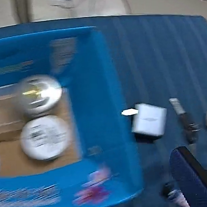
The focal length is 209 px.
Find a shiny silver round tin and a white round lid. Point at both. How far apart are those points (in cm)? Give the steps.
Shiny silver round tin: at (40, 93), depth ≈ 32.8 cm
White round lid: at (45, 137), depth ≈ 32.1 cm
Offset across the image ≈ 6.9 cm
Depth offset = 32.8 − 32.1 = 0.7 cm
Straight-line distance = √(offset across the image² + depth offset²) = √(6.9² + 0.7²) = 6.9 cm
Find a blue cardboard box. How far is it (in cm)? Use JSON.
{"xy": [102, 93], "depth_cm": 30.0}
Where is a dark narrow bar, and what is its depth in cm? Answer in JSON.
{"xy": [184, 121], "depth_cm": 38.7}
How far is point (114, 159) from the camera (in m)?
0.28
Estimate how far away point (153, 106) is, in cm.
39.5
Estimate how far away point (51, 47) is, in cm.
32.7
